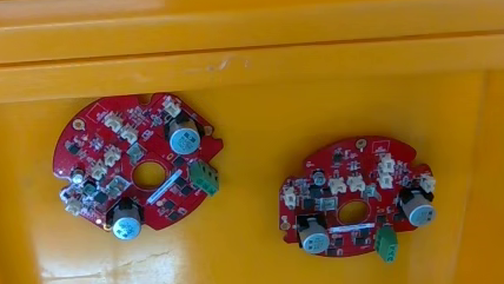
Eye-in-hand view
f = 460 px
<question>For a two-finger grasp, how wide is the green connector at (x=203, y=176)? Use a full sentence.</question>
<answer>A grasp on the green connector at (x=203, y=176) requires a jaw opening of about 1.9 cm.</answer>
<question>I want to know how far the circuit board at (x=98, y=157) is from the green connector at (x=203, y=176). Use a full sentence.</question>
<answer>The distance from the circuit board at (x=98, y=157) to the green connector at (x=203, y=176) is 5.9 cm.</answer>
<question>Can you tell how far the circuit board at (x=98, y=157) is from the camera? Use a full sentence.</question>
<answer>From the viewpoint of this photo, the circuit board at (x=98, y=157) is 25.7 cm away.</answer>
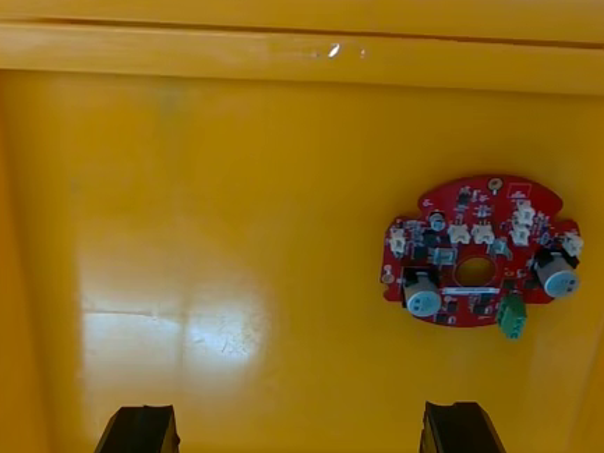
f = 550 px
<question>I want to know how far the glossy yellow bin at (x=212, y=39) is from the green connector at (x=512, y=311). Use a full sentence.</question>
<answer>The distance from the glossy yellow bin at (x=212, y=39) to the green connector at (x=512, y=311) is 19.6 cm.</answer>
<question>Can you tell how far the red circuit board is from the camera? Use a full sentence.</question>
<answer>From the viewpoint of this photo, the red circuit board is 24.9 cm away.</answer>
